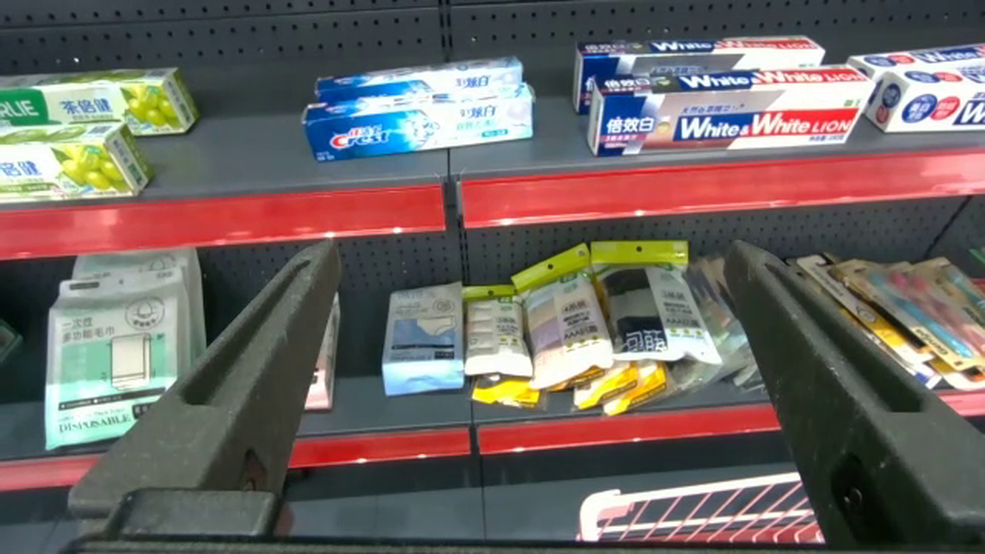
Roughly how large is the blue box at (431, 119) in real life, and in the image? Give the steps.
True size ≈ 19.4 cm
Edge pixels: (306, 134), (531, 108)
Apparent size = √((531 − 306)² + (134 − 108)²) = 226 px
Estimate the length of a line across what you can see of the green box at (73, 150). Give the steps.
True size ≈ 5.6 cm
Edge pixels: (72, 125), (76, 198)
Apparent size = √((76 − 72)² + (198 − 125)²) = 73 px
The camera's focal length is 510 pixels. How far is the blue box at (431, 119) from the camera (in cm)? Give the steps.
Depth = focal length × true size ÷ apparent size = 510 × 19.4 ÷ 226 = 43.8 cm
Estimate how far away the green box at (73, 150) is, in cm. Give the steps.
Depth = focal length × true size ÷ apparent size = 510 × 5.6 ÷ 73 = 39.1 cm
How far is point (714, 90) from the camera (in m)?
0.41
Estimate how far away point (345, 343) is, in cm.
83.6
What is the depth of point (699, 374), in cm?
72.0
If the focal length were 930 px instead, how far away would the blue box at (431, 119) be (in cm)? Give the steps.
Depth = focal length × true size ÷ apparent size = 930 × 19.4 ÷ 226 = 79.8 cm
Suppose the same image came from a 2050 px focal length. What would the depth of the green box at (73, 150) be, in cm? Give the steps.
Depth = focal length × true size ÷ apparent size = 2050 × 5.6 ÷ 73 = 157.3 cm
